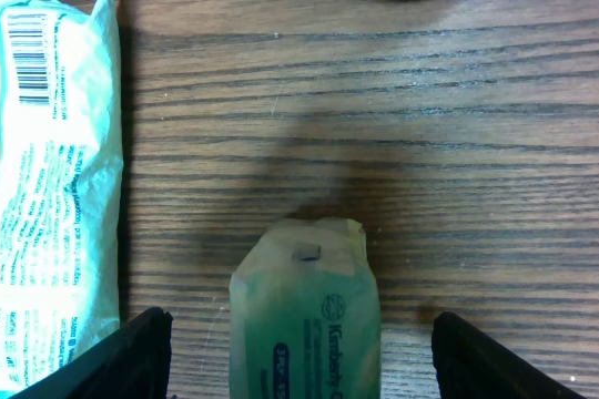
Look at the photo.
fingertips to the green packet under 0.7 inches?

Nope

